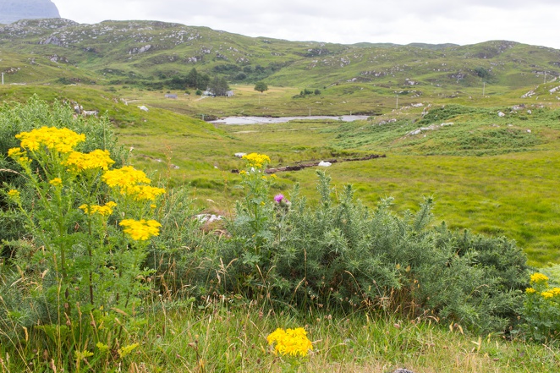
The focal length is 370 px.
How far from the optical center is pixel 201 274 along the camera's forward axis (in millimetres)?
4853

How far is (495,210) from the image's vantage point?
16.7 meters

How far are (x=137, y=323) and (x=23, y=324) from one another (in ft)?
3.37

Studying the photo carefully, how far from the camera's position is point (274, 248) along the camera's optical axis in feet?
15.9

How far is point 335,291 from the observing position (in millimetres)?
4817

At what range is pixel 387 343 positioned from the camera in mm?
3709

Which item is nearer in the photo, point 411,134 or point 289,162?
point 289,162

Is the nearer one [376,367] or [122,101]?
[376,367]

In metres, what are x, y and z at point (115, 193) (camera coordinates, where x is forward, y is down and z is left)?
(2.78, 0.05, 1.24)

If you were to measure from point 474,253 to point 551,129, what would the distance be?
42.5 meters

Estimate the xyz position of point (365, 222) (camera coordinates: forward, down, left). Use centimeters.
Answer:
(549, 54, -128)

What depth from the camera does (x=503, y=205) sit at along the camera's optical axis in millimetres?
17155

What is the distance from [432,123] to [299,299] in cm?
5205

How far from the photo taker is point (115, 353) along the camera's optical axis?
9.36 feet

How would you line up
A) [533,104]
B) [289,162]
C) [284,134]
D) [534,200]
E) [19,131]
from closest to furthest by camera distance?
[19,131] < [534,200] < [289,162] < [533,104] < [284,134]

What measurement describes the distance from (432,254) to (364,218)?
1138 mm

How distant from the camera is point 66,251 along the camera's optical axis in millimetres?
2963

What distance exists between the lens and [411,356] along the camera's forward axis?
11.6ft

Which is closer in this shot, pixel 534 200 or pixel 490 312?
pixel 490 312

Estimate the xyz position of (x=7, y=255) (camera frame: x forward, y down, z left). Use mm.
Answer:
(5201, 958, 3828)

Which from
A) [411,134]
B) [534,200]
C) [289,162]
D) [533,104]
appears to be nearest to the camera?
[534,200]

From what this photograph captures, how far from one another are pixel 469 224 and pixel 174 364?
47.6ft

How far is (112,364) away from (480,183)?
76.6 ft
